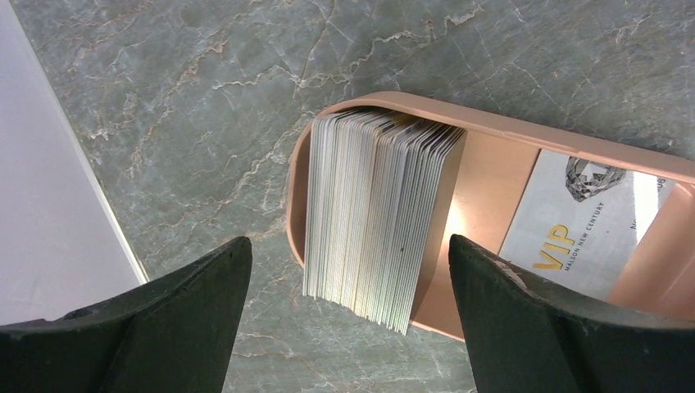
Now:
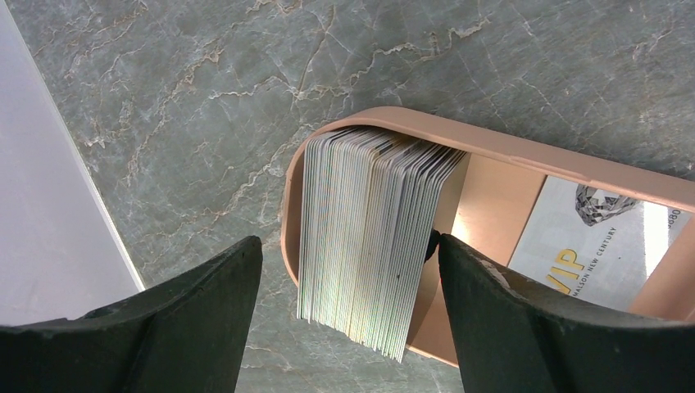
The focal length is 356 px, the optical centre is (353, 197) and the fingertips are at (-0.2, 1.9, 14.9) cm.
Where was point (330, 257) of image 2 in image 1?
[335, 239]
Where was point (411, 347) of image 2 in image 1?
[413, 322]
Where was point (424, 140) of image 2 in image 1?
[424, 119]
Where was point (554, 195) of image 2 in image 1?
[545, 173]
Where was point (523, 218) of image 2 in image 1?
[516, 196]
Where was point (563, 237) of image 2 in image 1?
[554, 213]
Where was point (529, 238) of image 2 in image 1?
[522, 216]
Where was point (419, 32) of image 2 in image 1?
[416, 20]
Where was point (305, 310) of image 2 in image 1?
[310, 287]
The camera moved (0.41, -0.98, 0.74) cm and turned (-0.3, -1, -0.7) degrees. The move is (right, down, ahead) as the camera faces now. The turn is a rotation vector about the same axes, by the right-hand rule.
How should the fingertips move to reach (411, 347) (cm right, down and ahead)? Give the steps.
Match in image 1: (413, 322)
Lens distortion: small
Without the rotation = (413, 322) rotated by (0.3, 1, 0.7) degrees = (418, 321)
Shift in y = 321 - 347 = -26 px
Pixels from centre = 321 - 197 = 124 px
Depth = (focal length * move down - pixels from centre * move ahead) / shift = (356 * (-0.98) - 124 * 0.74) / (-26) = (-348.88 - 91.76) / (-26) = -440.64 / (-26) = 16.9 cm
Right of the camera = (x - centre x) * depth / focal length = (411 - 353) * 16.9 / 356 = 2.8 cm
Down from the camera = (y - centre y) * depth / focal length = (347 - 197) * 16.9 / 356 = 7.1 cm
From the fingertips = (right, down, depth) - fingertips = (2.8, 7.1, 16.9) - (-0.2, 1.9, 14.9) = (3.0, 5.2, 2.0) cm
Would closing now pinch that exact spot? no
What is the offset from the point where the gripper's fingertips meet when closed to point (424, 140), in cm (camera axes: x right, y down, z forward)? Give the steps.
Match in image 1: (424, 119)
Lens distortion: small
Without the rotation = (424, 119) rotated by (0.3, 1, 0.7) degrees = (432, 118)
Shift in y = 118 - 140 = -22 px
Pixels from centre = 118 - 197 = -79 px
Depth = (focal length * move down - pixels from centre * move ahead) / shift = (356 * (-0.98) - (-79) * 0.74) / (-22) = (-348.88 - (-58.46)) / (-22) = -290.42 / (-22) = 13.2 cm
Right of the camera = (x - centre x) * depth / focal length = (424 - 353) * 13.2 / 356 = 2.6 cm
Down from the camera = (y - centre y) * depth / focal length = (140 - 197) * 13.2 / 356 = -2.1 cm
From the fingertips = (right, down, depth) - fingertips = (2.6, -2.1, 13.2) - (-0.2, 1.9, 14.9) = (2.8, -4.0, -1.7) cm
Would closing now pinch that exact spot? no
